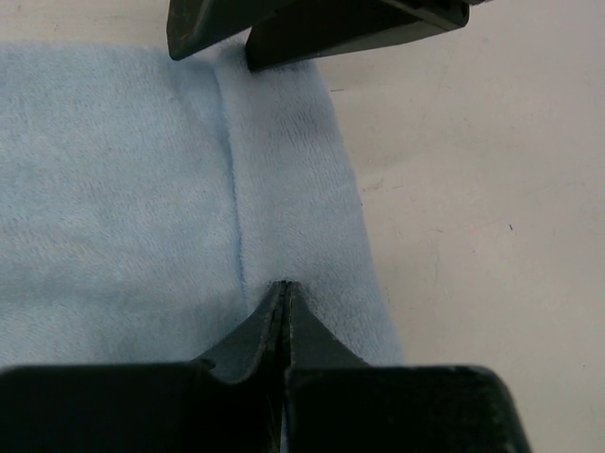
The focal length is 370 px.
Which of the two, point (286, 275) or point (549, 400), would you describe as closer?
point (286, 275)

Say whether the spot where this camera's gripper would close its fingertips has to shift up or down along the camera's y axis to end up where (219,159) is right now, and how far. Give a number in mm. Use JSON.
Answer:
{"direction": "up", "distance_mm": 53}

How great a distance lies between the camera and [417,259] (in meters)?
0.201

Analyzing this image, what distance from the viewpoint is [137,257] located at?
0.135m

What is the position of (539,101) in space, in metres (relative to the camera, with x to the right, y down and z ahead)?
(0.182, -0.101, 0.288)

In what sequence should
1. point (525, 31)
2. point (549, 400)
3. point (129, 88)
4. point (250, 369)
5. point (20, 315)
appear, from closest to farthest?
1. point (250, 369)
2. point (20, 315)
3. point (129, 88)
4. point (549, 400)
5. point (525, 31)

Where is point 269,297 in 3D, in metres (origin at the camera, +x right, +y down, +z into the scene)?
(-0.013, 0.023, 0.126)

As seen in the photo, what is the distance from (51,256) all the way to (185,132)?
0.067m

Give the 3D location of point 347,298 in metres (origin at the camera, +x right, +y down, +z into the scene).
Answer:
(0.016, 0.029, 0.152)

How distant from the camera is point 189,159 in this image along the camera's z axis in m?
0.150

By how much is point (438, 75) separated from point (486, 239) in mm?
113

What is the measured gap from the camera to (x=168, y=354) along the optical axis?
0.135 m

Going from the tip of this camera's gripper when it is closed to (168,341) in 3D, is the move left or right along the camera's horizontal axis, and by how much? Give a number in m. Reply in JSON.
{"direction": "left", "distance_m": 0.044}

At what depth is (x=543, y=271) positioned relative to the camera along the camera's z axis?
241 millimetres

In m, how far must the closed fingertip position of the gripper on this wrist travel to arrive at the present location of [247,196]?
0.041

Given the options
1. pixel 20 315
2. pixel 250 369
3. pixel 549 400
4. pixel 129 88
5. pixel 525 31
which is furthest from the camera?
pixel 525 31

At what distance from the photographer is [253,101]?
15.7 cm

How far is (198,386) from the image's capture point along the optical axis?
3.4 centimetres

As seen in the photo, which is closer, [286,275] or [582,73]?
[286,275]

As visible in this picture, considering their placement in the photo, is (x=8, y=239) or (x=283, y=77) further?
(x=283, y=77)

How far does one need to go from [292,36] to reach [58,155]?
98mm

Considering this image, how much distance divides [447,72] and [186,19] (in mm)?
193

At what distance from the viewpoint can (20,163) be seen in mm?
129

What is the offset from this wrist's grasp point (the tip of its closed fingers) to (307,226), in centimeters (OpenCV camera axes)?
(0.8, -2.5, 0.5)

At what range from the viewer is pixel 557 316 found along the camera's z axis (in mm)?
236

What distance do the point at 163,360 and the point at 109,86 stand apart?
0.108m
